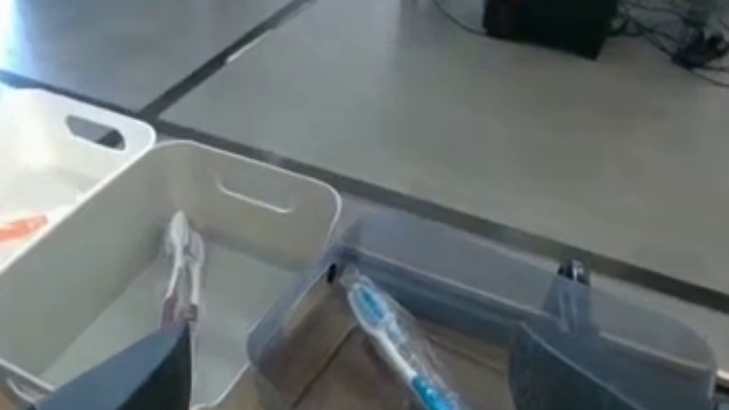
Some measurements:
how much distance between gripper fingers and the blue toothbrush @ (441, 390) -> 10.4 inches
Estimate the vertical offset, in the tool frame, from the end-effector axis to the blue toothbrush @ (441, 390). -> down by 5.7 inches
